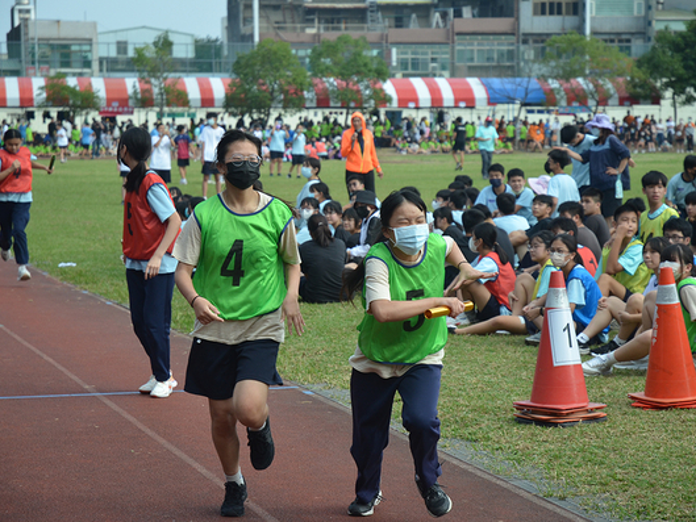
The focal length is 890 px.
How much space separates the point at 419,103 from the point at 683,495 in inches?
2555

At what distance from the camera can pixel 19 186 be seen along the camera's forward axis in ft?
39.8

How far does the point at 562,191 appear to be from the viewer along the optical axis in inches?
490

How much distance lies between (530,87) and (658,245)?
63.2 m

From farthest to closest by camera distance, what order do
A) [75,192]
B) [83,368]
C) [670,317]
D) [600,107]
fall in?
1. [600,107]
2. [75,192]
3. [83,368]
4. [670,317]

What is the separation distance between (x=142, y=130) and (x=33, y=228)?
1363 centimetres

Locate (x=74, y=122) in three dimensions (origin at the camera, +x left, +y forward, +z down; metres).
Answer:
(18.38, 60.01, -9.28)

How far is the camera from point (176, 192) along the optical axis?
12.8 meters

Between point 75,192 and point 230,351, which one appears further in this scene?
point 75,192

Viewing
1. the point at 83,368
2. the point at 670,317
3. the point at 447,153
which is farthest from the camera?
the point at 447,153

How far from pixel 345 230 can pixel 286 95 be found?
2045 inches

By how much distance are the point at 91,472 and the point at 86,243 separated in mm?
12038

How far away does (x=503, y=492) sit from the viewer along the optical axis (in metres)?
4.83

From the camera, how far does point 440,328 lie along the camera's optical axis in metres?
4.42

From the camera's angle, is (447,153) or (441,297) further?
(447,153)

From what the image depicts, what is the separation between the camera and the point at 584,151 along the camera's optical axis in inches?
521

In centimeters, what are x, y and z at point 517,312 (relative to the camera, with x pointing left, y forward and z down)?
(-178, 928, 54)

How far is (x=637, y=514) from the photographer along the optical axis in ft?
14.5

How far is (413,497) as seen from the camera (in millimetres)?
4818

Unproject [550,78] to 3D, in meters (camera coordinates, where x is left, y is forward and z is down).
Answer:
(-15.10, 65.92, -13.63)

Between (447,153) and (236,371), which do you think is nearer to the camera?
(236,371)

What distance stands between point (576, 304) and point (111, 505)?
196 inches

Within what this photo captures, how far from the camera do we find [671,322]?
250 inches
